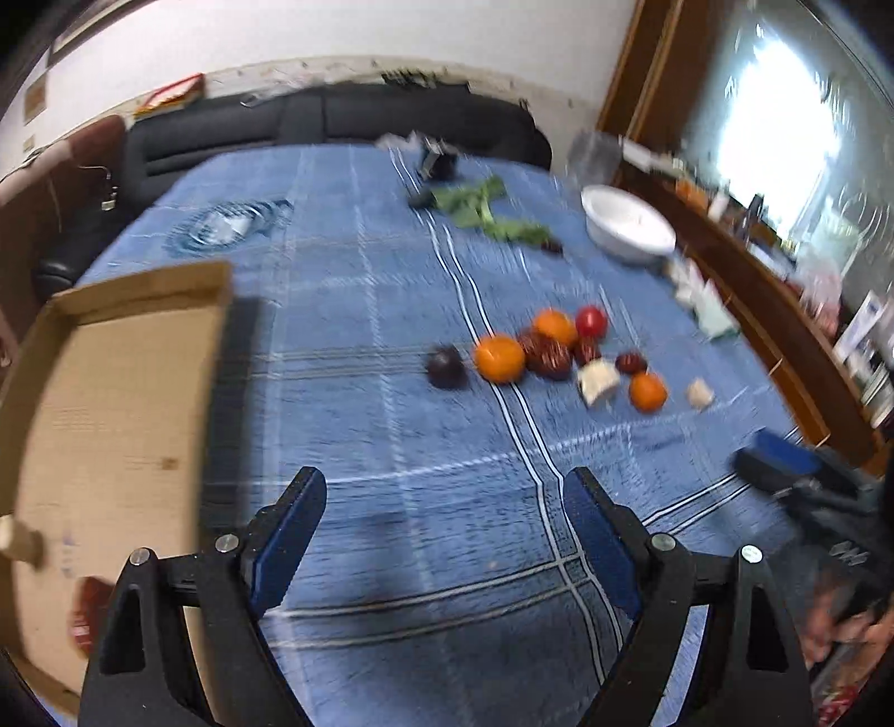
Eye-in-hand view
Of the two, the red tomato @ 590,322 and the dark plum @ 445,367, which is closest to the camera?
the dark plum

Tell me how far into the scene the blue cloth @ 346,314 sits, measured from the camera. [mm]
241mm

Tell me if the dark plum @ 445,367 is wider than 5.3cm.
nope

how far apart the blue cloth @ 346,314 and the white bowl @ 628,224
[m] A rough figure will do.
0.45m

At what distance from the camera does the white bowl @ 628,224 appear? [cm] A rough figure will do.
44cm

